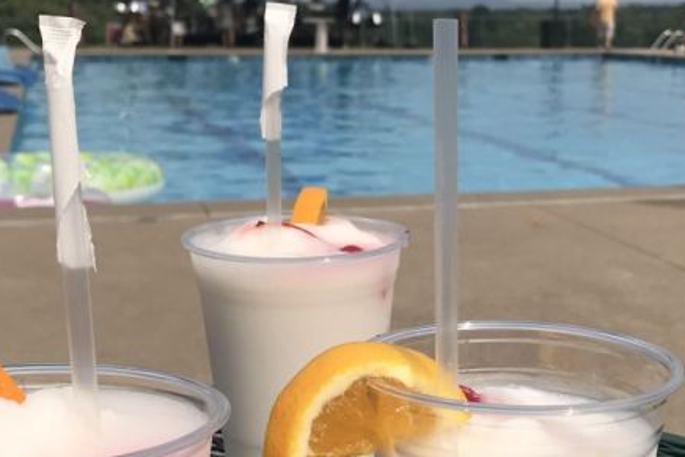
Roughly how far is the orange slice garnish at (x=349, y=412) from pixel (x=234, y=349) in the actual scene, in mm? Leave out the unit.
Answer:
225
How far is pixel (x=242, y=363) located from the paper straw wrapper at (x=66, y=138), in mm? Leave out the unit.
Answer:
273
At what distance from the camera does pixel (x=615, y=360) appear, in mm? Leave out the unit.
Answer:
523
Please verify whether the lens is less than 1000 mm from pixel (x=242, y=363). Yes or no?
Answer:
yes
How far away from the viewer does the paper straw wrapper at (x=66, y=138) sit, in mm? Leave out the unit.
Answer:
436
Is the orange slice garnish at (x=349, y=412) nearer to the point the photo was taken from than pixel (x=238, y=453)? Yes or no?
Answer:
yes
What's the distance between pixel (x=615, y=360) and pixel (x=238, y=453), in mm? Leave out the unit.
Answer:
217
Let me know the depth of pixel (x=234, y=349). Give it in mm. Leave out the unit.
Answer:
698
